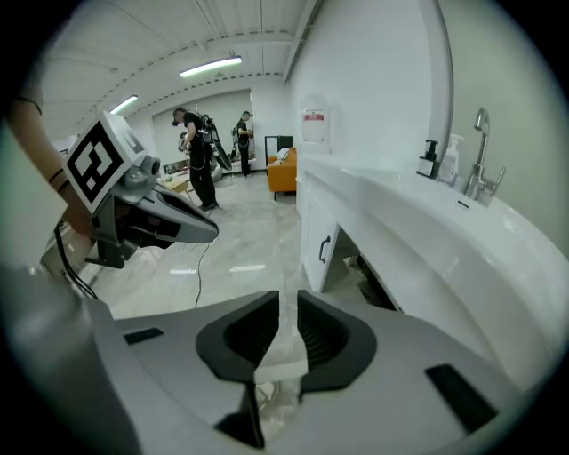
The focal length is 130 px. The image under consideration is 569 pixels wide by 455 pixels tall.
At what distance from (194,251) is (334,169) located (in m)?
1.451

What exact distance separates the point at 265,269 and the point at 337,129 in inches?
56.35

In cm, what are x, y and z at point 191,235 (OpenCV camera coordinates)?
(-11.2, 1.1, 14.1)

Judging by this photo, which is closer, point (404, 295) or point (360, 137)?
point (404, 295)

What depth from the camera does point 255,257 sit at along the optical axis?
1167mm

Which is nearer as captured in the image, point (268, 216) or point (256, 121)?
point (268, 216)

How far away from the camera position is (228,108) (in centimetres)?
299.1

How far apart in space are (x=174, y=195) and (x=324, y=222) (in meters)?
0.413

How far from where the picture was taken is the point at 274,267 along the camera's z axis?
1.071 m

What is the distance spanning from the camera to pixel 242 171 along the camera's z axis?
3.890 m

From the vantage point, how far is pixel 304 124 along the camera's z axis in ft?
3.888

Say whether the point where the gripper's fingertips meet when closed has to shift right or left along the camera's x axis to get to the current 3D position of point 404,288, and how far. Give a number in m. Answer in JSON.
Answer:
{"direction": "right", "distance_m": 0.178}

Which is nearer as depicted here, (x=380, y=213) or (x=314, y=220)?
(x=380, y=213)

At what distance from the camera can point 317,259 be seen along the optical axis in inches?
22.41

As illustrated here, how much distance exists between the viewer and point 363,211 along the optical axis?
0.237 metres

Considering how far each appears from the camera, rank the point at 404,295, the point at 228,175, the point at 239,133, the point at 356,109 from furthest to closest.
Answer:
the point at 228,175 → the point at 239,133 → the point at 356,109 → the point at 404,295

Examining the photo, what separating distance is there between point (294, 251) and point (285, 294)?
1.390 feet

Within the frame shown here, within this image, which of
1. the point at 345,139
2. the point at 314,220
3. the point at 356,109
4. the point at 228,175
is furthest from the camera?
the point at 228,175

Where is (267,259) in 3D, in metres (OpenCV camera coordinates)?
(-0.161, 0.285, 1.147)

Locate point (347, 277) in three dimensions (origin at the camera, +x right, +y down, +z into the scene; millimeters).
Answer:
(352, 294, 704)

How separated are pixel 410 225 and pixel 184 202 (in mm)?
286

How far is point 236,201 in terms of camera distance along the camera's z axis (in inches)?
88.41

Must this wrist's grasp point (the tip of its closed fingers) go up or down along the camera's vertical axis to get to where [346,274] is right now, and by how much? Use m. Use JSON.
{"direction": "down", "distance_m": 0.228}

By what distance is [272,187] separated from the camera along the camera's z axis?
207.4 centimetres

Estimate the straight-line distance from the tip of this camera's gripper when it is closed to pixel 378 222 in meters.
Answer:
0.196

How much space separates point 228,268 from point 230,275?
80 millimetres

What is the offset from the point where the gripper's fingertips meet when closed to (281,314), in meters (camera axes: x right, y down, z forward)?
(-0.020, 0.495, 0.646)
